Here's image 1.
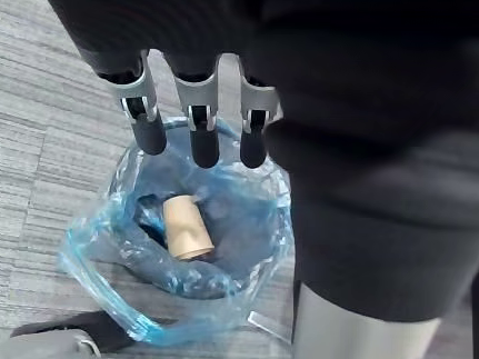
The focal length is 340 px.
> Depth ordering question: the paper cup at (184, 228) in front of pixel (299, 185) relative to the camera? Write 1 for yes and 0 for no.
0
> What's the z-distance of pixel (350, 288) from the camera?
6.9 centimetres
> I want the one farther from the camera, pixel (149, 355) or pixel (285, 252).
pixel (149, 355)
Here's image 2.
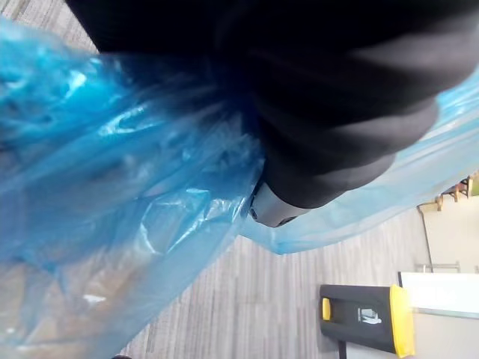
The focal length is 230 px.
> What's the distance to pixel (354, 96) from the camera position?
5.3 centimetres
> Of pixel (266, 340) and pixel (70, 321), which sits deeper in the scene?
pixel (266, 340)
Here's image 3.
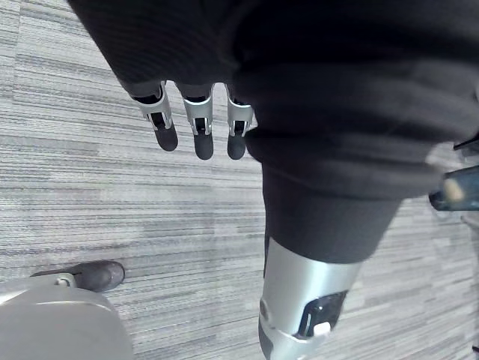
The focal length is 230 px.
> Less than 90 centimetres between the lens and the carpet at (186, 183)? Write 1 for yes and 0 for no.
1
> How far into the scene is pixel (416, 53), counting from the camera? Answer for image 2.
4.5 centimetres
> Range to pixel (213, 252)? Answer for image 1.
53.2 centimetres
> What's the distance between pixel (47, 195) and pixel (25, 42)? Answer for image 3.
33.4 centimetres
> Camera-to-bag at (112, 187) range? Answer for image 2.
10.9 centimetres
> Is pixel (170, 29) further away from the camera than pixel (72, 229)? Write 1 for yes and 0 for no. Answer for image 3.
0
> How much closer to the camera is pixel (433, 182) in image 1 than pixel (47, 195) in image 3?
41.8 centimetres
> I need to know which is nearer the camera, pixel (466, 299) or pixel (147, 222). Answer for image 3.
pixel (147, 222)
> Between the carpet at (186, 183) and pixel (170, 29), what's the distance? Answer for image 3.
54.2 centimetres
